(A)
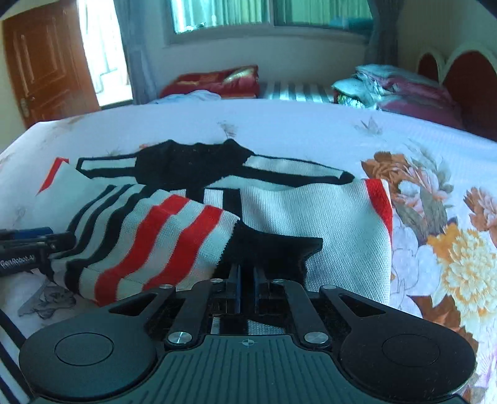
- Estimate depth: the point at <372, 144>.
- 0.291 meters from the camera.
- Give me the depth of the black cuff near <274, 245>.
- About 0.163 meters from the camera.
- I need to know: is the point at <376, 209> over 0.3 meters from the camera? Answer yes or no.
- no
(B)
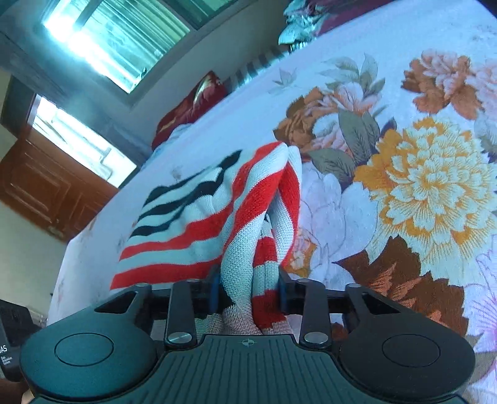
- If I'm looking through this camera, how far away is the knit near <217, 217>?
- Close to 0.163 meters.
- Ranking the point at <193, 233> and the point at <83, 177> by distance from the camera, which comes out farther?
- I think the point at <83, 177>.
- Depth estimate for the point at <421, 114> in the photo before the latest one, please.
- The camera is 0.608 meters from the point at <421, 114> in the photo before the latest one.
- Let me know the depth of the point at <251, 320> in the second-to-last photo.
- About 0.124 meters.
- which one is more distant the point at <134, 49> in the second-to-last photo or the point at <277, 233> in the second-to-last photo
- The point at <134, 49> in the second-to-last photo, I'd say.
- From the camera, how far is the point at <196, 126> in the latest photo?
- Estimated at 0.440 meters.
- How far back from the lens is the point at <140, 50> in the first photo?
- Close to 1.344 meters.
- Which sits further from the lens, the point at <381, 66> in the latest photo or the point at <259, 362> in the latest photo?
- the point at <381, 66> in the latest photo
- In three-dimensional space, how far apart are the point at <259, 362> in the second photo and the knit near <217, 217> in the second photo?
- Somewhere around 0.122 meters.
